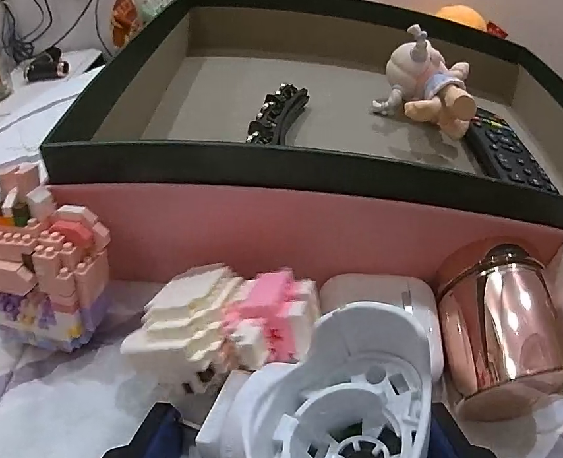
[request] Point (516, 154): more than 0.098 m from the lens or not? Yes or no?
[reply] yes
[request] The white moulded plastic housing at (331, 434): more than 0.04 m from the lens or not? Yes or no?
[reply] yes
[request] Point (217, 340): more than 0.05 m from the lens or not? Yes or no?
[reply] yes
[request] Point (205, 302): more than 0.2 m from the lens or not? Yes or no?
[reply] no
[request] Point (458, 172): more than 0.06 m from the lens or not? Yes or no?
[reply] yes
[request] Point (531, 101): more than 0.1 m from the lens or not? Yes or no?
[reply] yes
